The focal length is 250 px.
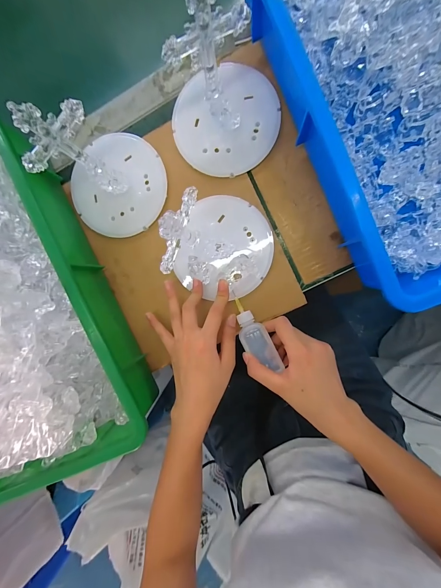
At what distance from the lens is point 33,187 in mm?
278

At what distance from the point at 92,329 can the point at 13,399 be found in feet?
0.298

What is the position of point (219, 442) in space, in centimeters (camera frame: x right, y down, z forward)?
(-0.2, 27.8, 47.7)

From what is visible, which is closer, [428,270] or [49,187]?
[428,270]

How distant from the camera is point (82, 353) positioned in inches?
11.74

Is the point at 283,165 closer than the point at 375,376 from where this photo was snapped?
Yes

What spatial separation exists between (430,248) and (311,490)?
324 mm

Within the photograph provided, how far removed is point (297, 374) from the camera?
26.6 centimetres

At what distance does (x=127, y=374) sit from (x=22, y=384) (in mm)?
94

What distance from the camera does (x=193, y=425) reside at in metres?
0.280

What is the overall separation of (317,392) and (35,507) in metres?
0.684

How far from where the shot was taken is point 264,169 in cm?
31.9

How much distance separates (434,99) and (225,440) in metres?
0.554

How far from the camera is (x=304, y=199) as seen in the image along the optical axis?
1.042 ft

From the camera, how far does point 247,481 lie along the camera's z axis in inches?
15.68

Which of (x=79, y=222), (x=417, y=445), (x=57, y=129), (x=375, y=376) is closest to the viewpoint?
(x=57, y=129)

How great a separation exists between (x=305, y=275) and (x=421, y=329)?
834 millimetres

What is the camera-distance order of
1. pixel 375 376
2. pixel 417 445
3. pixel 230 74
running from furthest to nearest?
pixel 417 445, pixel 375 376, pixel 230 74

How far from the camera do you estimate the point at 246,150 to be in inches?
12.42

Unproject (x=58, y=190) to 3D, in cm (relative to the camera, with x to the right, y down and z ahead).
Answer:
(-21.5, -13.8, 33.9)

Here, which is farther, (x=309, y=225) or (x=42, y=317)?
(x=309, y=225)

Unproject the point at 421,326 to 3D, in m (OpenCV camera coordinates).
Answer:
(0.702, 0.115, 0.889)

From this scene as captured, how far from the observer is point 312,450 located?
0.375 meters
